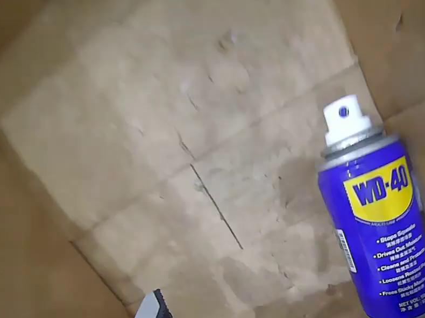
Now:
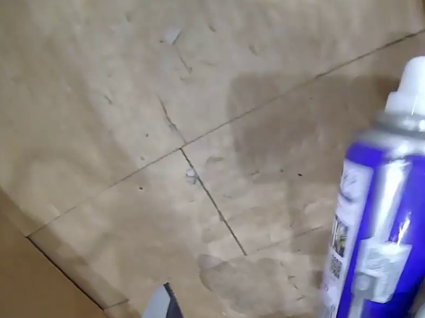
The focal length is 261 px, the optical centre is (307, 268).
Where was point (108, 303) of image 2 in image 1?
[130, 300]
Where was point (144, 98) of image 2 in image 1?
[166, 130]
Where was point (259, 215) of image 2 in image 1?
[251, 213]
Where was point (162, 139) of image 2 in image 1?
[177, 158]
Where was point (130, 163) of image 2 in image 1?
[155, 178]
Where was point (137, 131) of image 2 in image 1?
[161, 154]
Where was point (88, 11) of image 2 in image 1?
[128, 73]
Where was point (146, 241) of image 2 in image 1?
[164, 241]
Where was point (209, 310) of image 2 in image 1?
[214, 304]
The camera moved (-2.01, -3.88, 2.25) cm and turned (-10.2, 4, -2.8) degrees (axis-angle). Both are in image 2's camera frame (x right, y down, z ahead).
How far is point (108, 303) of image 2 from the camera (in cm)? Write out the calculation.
Same point in image 1: (130, 300)
Lens distortion: small
Without the rotation = (130, 300) rotated by (10.2, -4, 2.8) degrees = (102, 244)
Shift in y = 244 − 303 = -59 px
Pixels from centre = 244 − 268 = -24 px
Depth = (focal length × move down − pixels from centre × move ahead) / shift = (261 × (-3.88) − (-24) × 2.25) / (-59) = (-1012.68 − (-54)) / (-59) = -958.68 / (-59) = 16.2 cm
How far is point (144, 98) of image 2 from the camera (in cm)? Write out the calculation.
Same point in image 1: (166, 130)
Lens distortion: too large to triangulate
Estimated depth ≈ 10.0 cm
